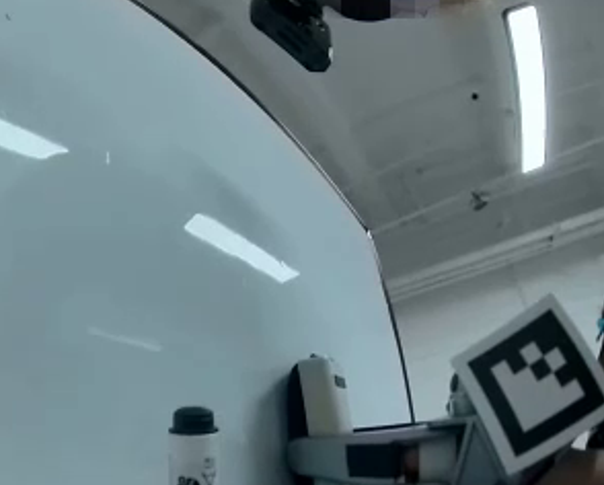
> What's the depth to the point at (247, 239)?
11.5 inches
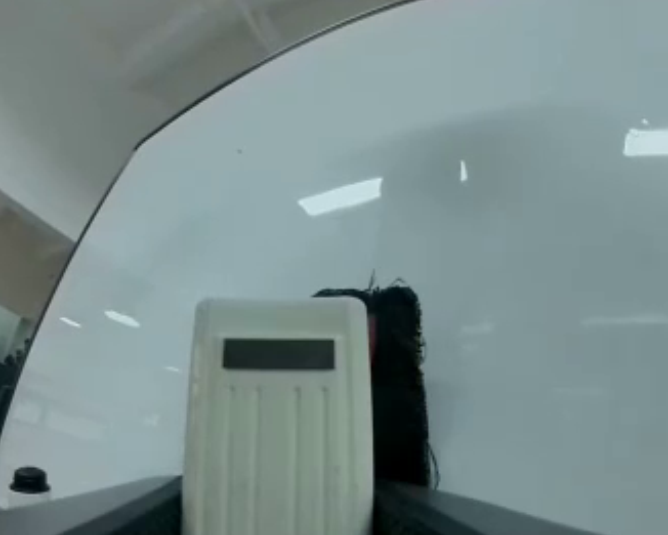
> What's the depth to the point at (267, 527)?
2.2 inches
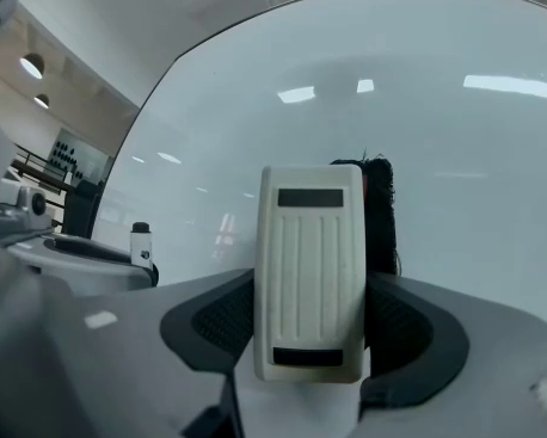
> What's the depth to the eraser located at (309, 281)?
3.0 inches
